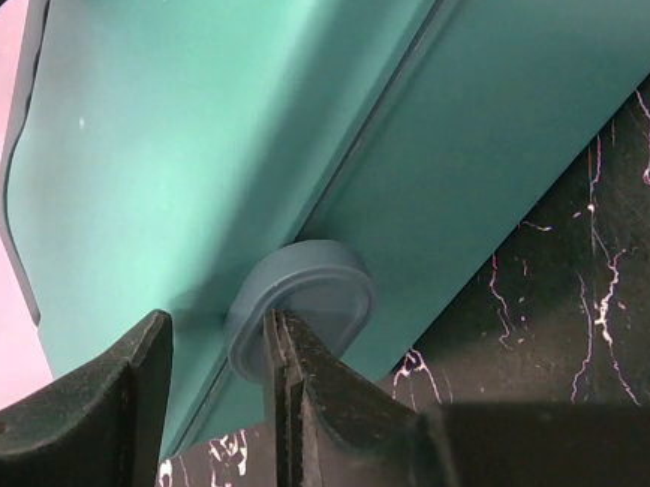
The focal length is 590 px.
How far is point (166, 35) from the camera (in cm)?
14.2
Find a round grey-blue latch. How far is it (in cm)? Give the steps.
Position in the image: (318, 279)
Edges: (227, 329), (372, 281)
Span in pixels = sqrt((372 - 227)^2 + (329 - 281)^2) = 153 px
Physical span: about 3.9 cm
Distance = focal length * physical span / span in pixels = 590 * 3.9 / 153 = 15.0 cm
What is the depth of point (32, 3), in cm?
21.2
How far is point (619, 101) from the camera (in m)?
0.191
